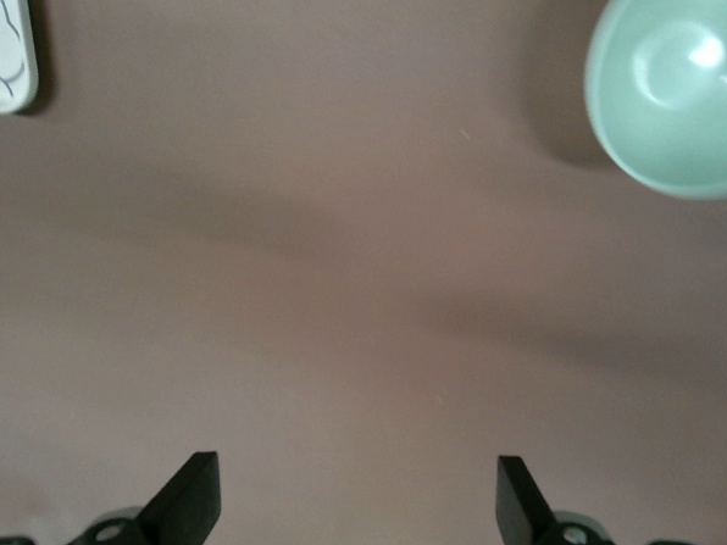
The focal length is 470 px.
**what's the side-to-side gap from the fingers to the green bowl @ (x=684, y=72)
Answer in a sentence.**
For the fingers to line up with the green bowl @ (x=684, y=72), the hand should shift 6.7 inches to the right.

**How deep is the green bowl @ (x=684, y=72) relative to the fingertips, in the gripper's pointing direction? Answer in a sentence.**
Projected onto the approach axis, the distance from the fingertips to the green bowl @ (x=684, y=72) comes to 4.4 inches.

**What's the vertical misalignment between the gripper heading and the green bowl @ (x=684, y=72), seen in the wrist cam? Answer in a sentence.**
In the tool frame, the up-or-down offset from the tool line to the green bowl @ (x=684, y=72) is 6.7 inches up.

